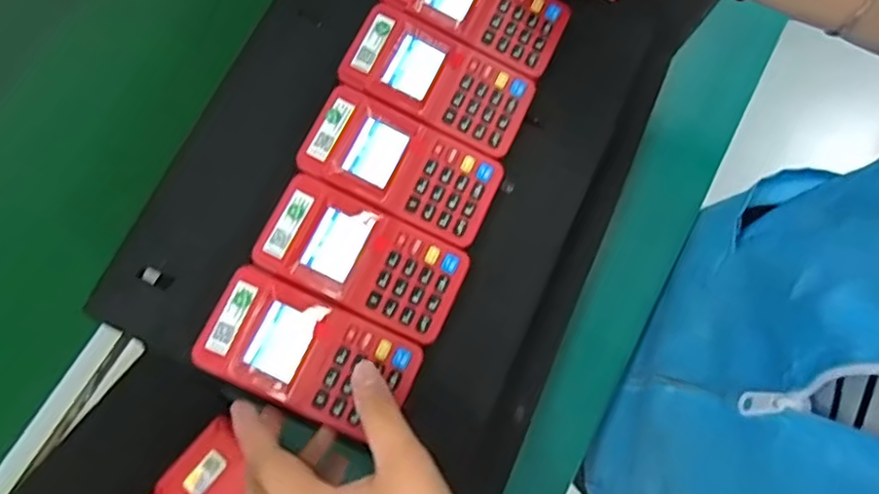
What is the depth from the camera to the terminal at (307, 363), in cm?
36.7
